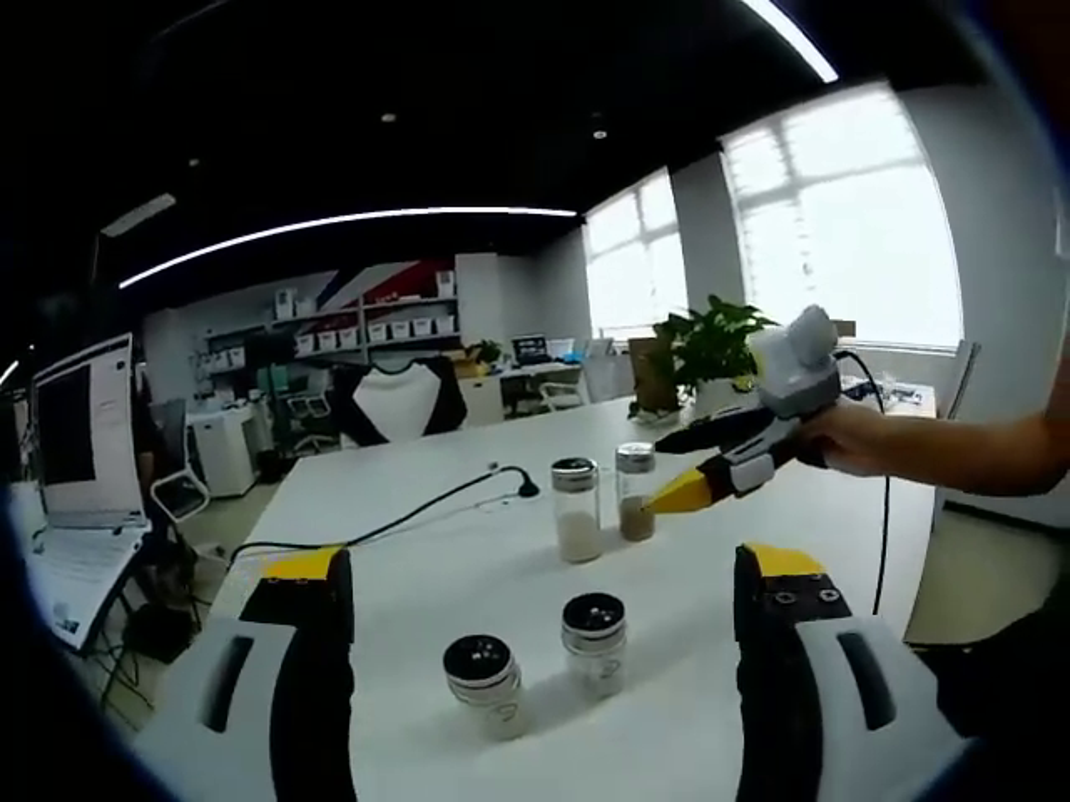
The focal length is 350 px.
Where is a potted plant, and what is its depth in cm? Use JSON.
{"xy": [708, 358], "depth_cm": 90.4}
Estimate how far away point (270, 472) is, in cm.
261.5
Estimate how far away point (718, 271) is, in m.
2.50
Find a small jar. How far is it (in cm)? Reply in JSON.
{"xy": [592, 619], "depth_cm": 19.6}
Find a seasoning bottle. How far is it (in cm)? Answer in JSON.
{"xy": [574, 475], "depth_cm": 37.9}
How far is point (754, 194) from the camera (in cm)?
201.4
